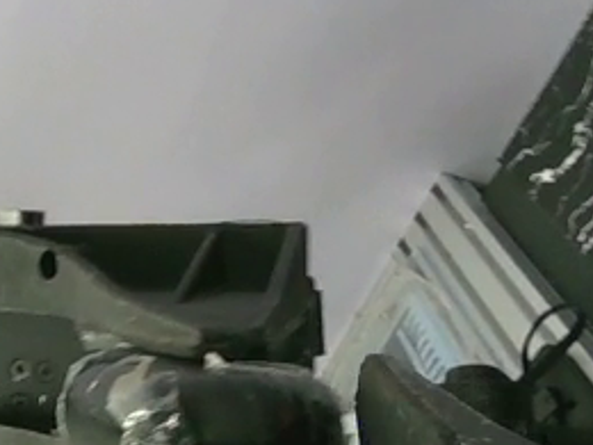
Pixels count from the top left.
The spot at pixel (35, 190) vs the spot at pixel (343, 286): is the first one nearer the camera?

yes

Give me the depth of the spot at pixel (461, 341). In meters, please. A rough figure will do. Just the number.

0.72

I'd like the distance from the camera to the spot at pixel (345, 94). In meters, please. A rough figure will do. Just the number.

0.73

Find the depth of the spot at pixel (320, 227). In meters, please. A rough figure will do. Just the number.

0.80

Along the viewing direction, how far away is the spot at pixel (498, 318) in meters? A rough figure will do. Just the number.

0.69

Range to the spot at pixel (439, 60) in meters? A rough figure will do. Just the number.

0.73

